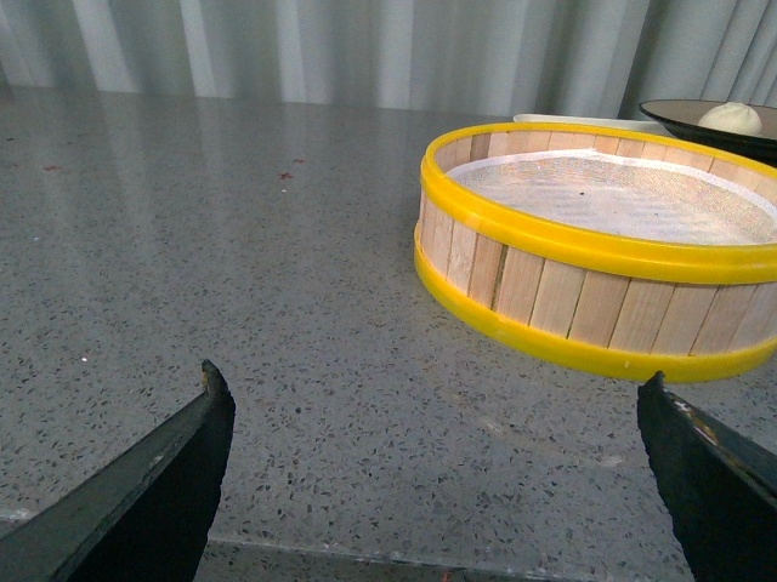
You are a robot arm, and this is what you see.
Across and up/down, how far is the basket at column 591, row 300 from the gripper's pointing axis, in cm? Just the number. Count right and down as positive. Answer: (7.9, 3.5)
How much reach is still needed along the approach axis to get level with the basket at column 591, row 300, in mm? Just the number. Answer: 102
